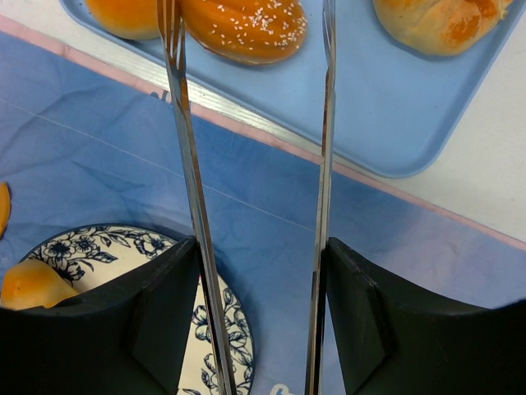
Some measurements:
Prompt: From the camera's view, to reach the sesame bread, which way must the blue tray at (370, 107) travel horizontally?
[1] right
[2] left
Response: [2] left

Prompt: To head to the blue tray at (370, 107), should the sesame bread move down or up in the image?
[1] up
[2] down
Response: [2] down

